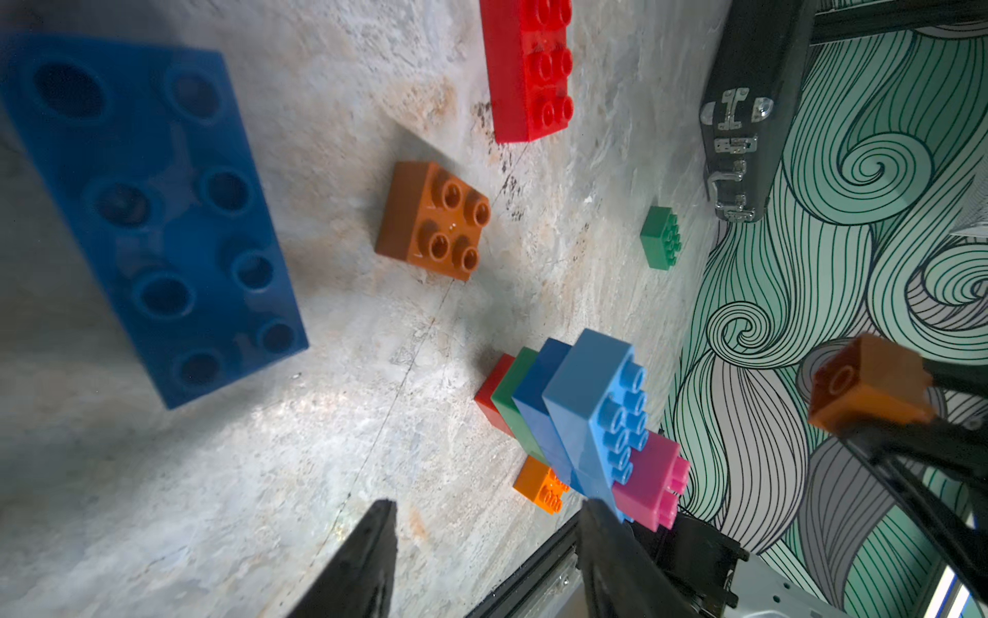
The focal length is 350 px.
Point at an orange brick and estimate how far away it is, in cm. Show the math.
Position in the image: (437, 213)
Edge pixels: (386, 206), (481, 229)
Apparent span = √((481 - 386)² + (229 - 206)²) = 98 px
Actual span ≈ 3.6 cm
Depth = focal length · actual span / apparent span = 350 · 3.6 / 98 = 12.9 cm
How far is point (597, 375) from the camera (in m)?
0.124
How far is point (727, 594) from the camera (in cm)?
36.6
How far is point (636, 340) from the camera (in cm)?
42.2
